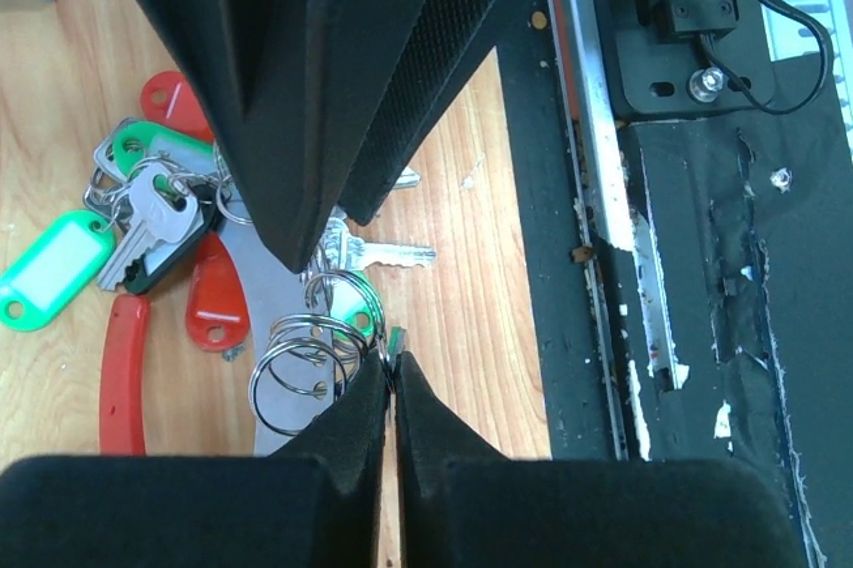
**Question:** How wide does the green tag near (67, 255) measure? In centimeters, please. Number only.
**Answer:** 2.3

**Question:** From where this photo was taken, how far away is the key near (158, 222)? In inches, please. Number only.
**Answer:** 7.5

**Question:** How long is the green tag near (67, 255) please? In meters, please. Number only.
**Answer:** 0.048

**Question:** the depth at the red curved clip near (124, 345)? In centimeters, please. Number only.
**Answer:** 19.0

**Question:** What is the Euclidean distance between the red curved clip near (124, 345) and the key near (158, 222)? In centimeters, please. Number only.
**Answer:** 4.3

